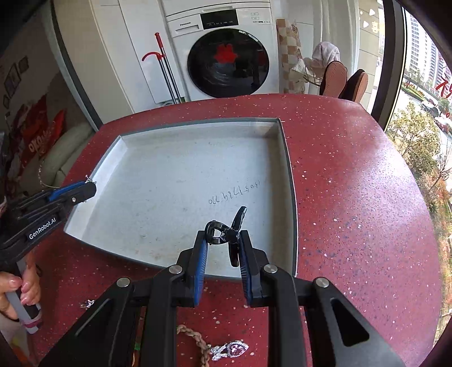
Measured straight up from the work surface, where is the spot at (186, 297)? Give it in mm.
91
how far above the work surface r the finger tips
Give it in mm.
40
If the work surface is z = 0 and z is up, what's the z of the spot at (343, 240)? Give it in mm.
0
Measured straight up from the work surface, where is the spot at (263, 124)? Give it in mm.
24
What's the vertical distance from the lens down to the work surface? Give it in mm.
165
